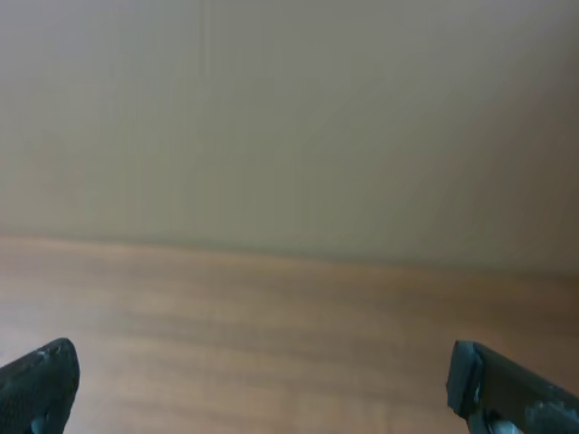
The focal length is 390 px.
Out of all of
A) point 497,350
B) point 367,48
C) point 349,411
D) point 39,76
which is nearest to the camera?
point 349,411

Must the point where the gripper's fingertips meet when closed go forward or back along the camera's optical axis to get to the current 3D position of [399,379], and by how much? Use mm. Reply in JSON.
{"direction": "forward", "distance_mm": 366}

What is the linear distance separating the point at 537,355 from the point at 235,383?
378mm

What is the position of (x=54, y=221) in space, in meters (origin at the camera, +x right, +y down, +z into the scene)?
(-0.455, 0.008, 0.733)

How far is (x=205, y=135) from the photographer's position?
634 mm

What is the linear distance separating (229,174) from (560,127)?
0.502 meters

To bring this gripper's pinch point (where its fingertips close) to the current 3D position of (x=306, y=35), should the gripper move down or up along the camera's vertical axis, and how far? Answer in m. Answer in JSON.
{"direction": "up", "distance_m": 0.293}

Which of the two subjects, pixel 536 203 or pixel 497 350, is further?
pixel 536 203

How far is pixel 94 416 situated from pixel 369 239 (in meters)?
0.480

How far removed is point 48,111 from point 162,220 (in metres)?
0.263

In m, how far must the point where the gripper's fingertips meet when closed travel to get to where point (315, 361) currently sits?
0.412

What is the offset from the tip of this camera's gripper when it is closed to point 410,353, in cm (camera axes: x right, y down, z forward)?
(15.6, 13.7, 40.3)

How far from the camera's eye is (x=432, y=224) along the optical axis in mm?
665

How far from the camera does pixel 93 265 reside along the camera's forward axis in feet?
2.152

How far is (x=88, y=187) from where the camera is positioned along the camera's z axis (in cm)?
69.5

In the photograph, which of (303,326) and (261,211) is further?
(261,211)

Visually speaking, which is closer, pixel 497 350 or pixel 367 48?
pixel 497 350

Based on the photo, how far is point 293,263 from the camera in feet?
2.245

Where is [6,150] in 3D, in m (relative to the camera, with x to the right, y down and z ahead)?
(-0.512, -0.121, 0.677)

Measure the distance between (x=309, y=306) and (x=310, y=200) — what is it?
18.4 cm

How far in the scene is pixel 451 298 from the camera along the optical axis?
0.605m

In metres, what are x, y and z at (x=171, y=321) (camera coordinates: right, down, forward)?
(-0.164, 0.145, 0.536)

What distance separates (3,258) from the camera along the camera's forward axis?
2.187ft

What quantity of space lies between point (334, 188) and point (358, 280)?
6.08 inches

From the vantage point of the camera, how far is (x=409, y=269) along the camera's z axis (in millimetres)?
676

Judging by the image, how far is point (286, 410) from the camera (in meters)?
0.417

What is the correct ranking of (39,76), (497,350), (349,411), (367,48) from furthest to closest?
(39,76)
(367,48)
(497,350)
(349,411)
